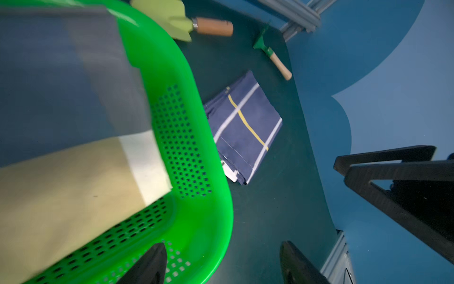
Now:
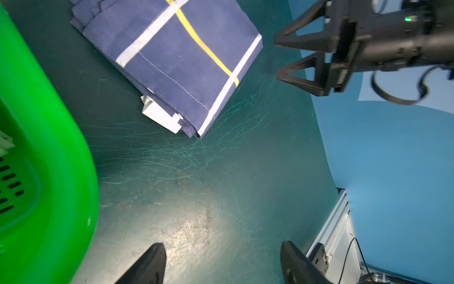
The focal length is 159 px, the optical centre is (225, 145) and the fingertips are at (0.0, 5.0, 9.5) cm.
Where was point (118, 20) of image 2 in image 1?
[213, 121]
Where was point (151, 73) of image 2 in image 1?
[225, 147]
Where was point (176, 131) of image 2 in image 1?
[235, 181]
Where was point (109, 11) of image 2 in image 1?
[211, 117]
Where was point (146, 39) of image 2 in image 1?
[223, 127]
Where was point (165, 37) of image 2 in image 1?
[231, 125]
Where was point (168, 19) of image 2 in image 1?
[234, 116]
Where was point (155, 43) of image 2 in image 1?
[227, 129]
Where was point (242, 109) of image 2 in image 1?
[269, 165]
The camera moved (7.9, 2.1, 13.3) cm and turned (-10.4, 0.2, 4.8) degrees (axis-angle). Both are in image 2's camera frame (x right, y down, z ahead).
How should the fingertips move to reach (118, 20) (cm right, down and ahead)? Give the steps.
Match in image 1: (213, 121)
Lens distortion: small
Corrected for the turn = (213, 121) rotated by (10.4, -0.2, -4.8) degrees = (209, 92)
Parallax in x = 209 − 118 = 91 px
Pixels from centre = 209 − 225 = -16 px
Depth = (focal length × move right − pixels from centre × move ahead) / parallax = (159 × 7.9 − (-16) × 13.3) / 91 = (1256.1 − (-212.8)) / 91 = 1468.9 / 91 = 16.1 cm
Right of the camera ≈ -10.8 cm
Down from the camera ≈ -11.8 cm
From the fingertips = (right, down, depth) − fingertips = (-10.8, -11.8, 16.1) − (0.0, 5.0, 9.5) = (-10.8, -16.8, 6.6) cm
Is that point where the fingertips would close? no
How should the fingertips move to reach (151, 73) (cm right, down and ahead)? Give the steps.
Match in image 1: (225, 147)
Lens distortion: small
Corrected for the turn = (225, 147) rotated by (10.4, -0.2, -4.8) degrees = (223, 118)
Parallax in x = 223 − 151 = 72 px
Pixels from centre = 223 − 225 = -2 px
Depth = (focal length × move right − pixels from centre × move ahead) / parallax = (159 × 7.9 − (-2) × 13.3) / 72 = (1256.1 − (-26.6)) / 72 = 1282.7 / 72 = 17.8 cm
Right of the camera ≈ -8.3 cm
Down from the camera ≈ -7.6 cm
From the fingertips = (right, down, depth) − fingertips = (-8.3, -7.6, 17.8) − (0.0, 5.0, 9.5) = (-8.3, -12.6, 8.3) cm
Is that point where the fingertips would close? no
